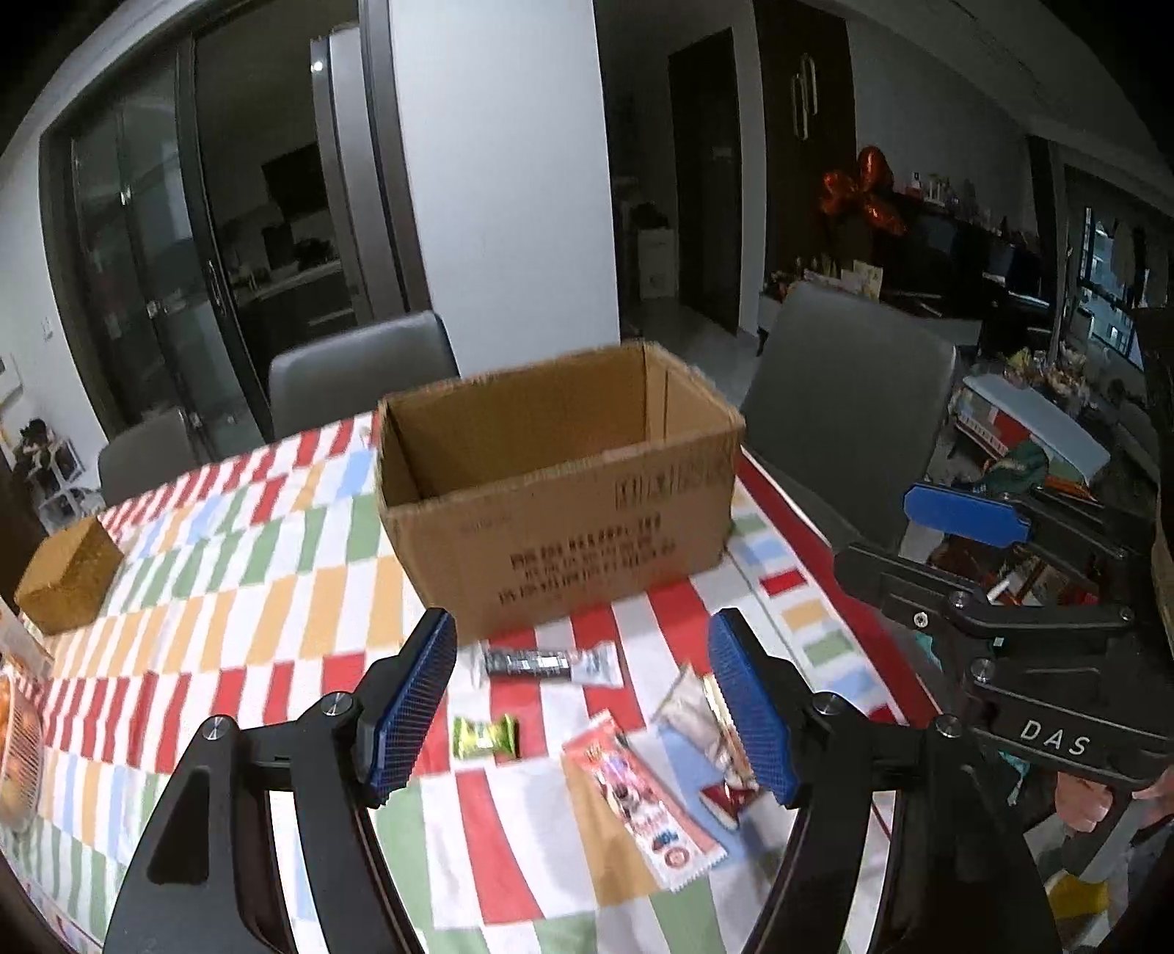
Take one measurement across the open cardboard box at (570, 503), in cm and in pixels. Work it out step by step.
Physical size ≈ 19.9 cm
Edge pixels: (533, 363), (598, 604)
Size in the image = √((598 − 533)² + (604 − 363)²) = 250 px
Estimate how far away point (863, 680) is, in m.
0.270
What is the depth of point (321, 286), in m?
2.630
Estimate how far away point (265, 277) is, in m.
2.663
